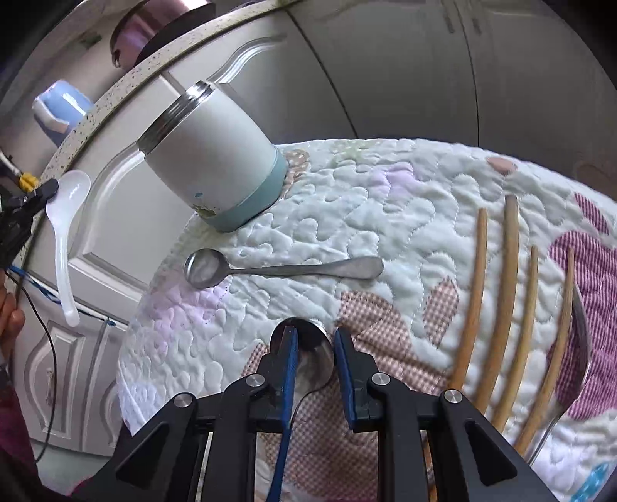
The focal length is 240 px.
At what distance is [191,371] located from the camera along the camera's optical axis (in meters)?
0.163

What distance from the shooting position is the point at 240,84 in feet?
1.321

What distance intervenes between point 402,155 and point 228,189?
142 millimetres

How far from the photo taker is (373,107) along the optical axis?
634 millimetres

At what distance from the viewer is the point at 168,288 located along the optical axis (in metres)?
0.230

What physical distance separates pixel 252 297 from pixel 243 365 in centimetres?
4.9

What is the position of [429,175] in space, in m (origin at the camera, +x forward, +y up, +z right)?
(0.139, 0.068, 0.081)

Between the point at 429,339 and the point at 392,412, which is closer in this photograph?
the point at 392,412

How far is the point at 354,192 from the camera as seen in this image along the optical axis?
16.4 cm

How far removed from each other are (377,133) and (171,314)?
85.6 centimetres

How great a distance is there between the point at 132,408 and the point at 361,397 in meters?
0.268

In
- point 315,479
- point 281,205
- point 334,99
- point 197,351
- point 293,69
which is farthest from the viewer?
point 334,99

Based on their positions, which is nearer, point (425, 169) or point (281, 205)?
point (425, 169)

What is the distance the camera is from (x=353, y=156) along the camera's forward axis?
18.3cm

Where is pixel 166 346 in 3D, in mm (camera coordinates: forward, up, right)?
(191, -70, -139)

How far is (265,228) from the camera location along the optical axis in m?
0.195

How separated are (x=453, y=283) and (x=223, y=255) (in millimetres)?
184

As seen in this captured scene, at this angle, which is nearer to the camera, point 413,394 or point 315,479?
point 413,394

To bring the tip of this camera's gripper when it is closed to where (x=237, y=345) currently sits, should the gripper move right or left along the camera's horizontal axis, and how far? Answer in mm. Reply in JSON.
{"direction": "left", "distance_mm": 51}

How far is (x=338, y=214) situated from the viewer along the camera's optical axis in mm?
162

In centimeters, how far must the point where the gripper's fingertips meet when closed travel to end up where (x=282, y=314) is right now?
2.9

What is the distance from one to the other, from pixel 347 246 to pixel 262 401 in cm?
10.4

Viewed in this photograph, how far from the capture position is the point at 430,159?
14.2 cm

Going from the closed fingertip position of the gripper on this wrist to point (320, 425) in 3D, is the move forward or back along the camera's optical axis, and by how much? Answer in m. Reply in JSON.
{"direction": "back", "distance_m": 0.022}

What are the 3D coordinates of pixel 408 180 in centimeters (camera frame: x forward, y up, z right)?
(14.6, 6.5, 6.7)

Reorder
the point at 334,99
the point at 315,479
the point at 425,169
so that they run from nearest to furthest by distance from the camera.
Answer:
the point at 315,479 < the point at 425,169 < the point at 334,99

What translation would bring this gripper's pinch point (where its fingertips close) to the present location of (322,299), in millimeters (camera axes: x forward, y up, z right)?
(10, 21, 6)
